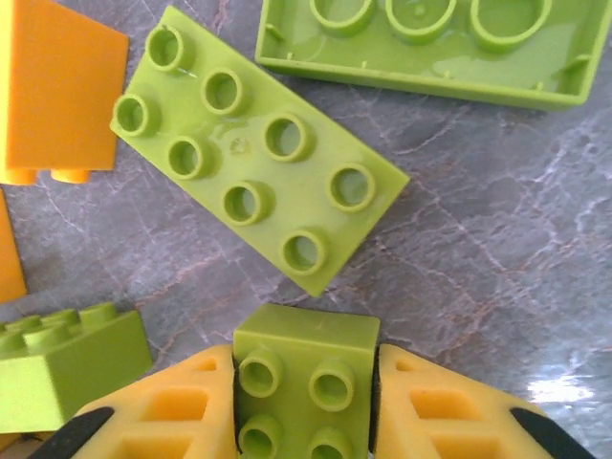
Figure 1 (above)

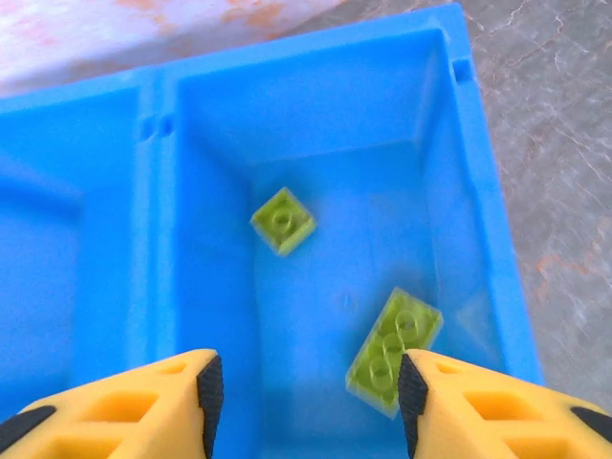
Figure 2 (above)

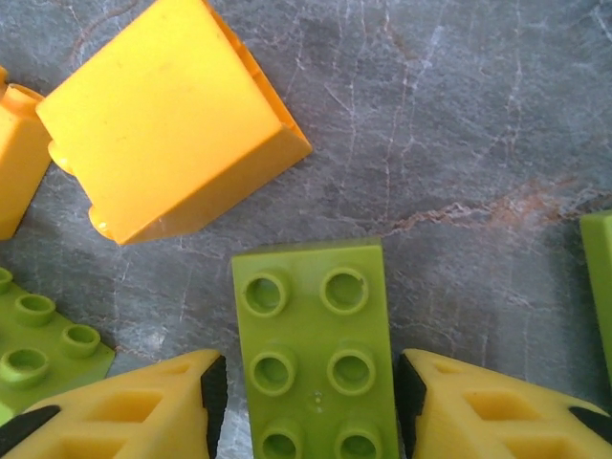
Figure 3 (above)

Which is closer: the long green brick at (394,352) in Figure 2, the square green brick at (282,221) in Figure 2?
The long green brick.

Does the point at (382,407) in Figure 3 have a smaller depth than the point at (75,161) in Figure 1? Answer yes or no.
Yes.

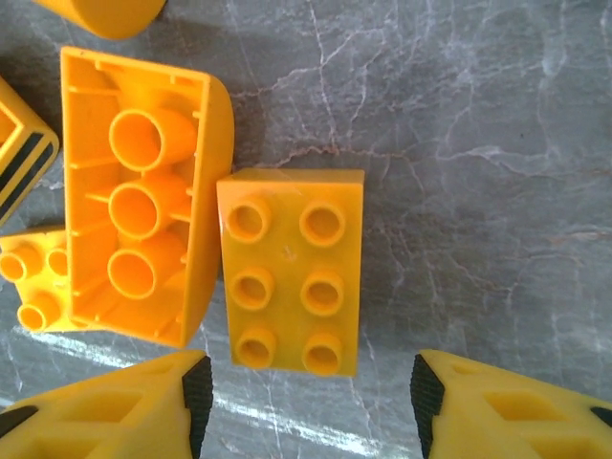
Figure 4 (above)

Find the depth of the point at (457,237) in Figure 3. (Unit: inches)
3.5 in.

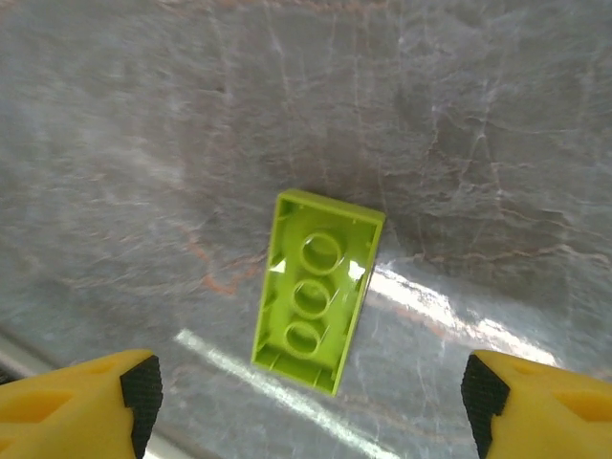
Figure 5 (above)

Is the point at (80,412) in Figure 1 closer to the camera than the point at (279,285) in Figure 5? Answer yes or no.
Yes.

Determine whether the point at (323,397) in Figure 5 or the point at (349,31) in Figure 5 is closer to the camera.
The point at (349,31) in Figure 5.

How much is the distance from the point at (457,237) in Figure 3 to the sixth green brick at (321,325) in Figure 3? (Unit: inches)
1.6 in.

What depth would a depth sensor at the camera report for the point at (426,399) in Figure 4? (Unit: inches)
3.3 in.

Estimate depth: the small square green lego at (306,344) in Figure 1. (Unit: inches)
3.1 in.

